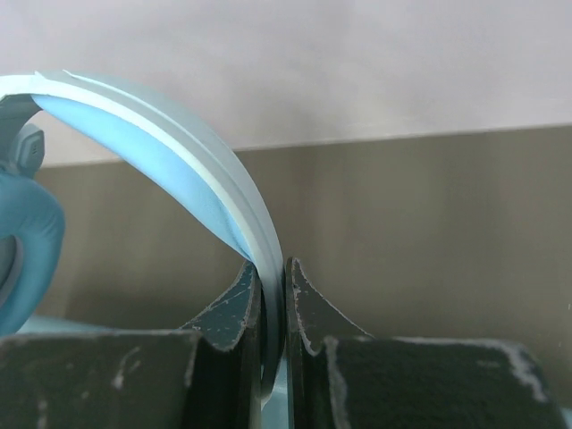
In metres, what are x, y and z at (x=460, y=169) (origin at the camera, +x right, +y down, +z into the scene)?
(0.149, -0.041, 0.297)

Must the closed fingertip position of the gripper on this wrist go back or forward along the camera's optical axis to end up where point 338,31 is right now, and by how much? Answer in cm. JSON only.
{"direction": "forward", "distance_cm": 6.2}

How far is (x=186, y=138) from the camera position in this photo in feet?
0.35

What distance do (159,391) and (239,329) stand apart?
47 millimetres

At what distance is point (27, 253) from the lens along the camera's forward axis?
0.16 meters

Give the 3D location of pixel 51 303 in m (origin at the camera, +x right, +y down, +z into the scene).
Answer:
(-0.253, 0.093, 0.373)

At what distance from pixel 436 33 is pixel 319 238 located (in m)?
0.18

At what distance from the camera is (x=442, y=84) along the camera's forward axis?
0.830 feet

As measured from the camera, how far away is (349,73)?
9.75 inches

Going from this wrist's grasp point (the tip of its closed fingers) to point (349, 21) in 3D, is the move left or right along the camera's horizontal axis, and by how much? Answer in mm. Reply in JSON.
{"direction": "right", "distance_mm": 41}

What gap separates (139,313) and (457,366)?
35.7cm

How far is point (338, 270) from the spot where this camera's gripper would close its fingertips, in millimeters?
162

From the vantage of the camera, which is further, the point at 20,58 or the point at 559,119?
the point at 559,119

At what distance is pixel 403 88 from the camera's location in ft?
0.85

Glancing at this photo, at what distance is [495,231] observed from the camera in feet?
0.91

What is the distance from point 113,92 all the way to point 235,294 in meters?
0.07

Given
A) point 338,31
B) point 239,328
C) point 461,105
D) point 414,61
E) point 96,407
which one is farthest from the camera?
point 461,105

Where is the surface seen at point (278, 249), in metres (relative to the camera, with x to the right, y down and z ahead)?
(-0.003, 0.011, 0.123)

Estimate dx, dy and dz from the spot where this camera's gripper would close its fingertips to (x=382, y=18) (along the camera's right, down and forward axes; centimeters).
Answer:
(5.9, -13.5, 5.1)

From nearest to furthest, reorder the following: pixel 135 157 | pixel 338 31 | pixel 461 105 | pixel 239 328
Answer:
pixel 239 328
pixel 135 157
pixel 338 31
pixel 461 105

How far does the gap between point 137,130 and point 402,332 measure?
0.25 metres

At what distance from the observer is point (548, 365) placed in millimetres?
246

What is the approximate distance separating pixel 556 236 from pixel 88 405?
1.069ft

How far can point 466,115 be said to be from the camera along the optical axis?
286mm

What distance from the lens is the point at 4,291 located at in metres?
0.16

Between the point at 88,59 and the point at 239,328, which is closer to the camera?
the point at 239,328

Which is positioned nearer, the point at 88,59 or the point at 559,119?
the point at 88,59
